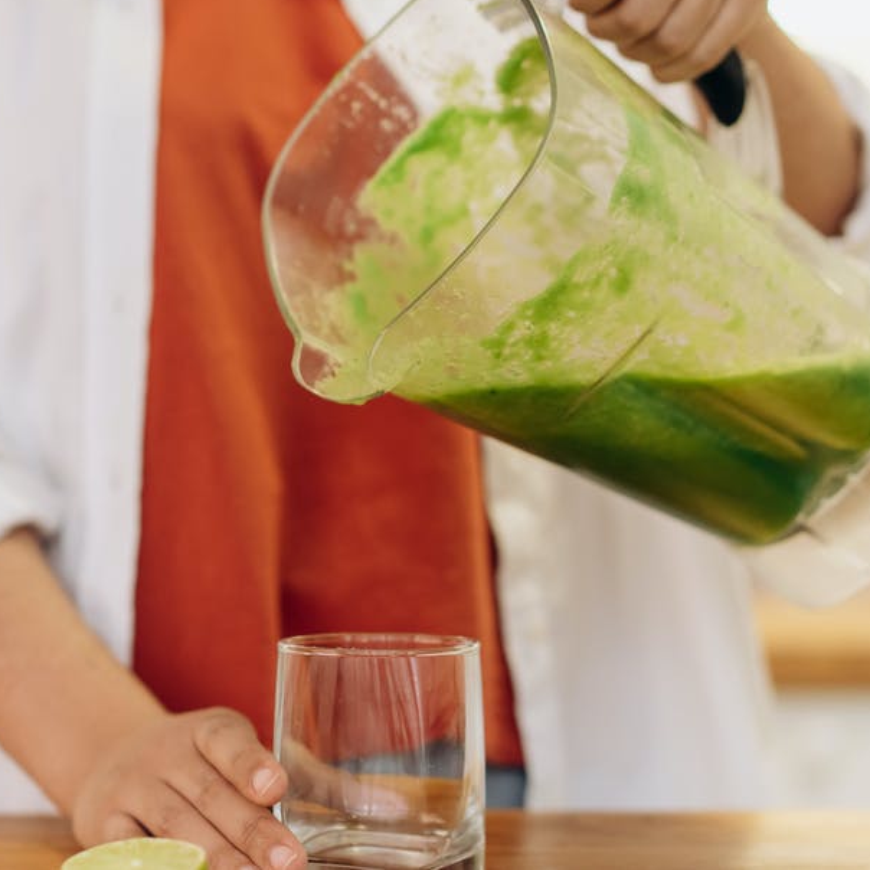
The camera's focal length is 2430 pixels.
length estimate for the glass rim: 3.1 inches.
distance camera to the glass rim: 37.0 inches.
